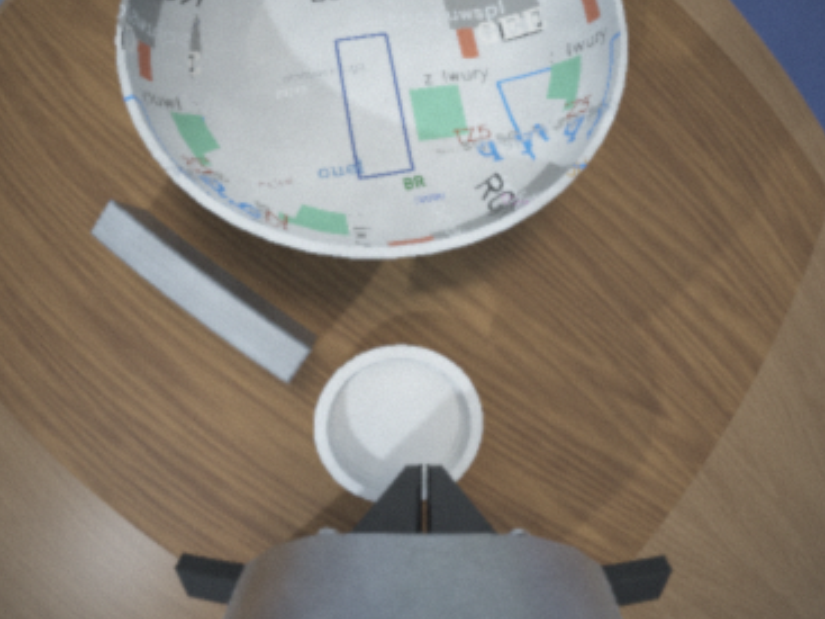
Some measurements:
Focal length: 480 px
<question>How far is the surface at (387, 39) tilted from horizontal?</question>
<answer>0 deg</answer>
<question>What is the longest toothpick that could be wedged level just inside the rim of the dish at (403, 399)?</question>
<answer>2 inches</answer>
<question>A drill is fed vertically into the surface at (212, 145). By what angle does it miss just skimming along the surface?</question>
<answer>43 deg</answer>
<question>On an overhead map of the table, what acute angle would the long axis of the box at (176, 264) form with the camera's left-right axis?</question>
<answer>35 deg</answer>
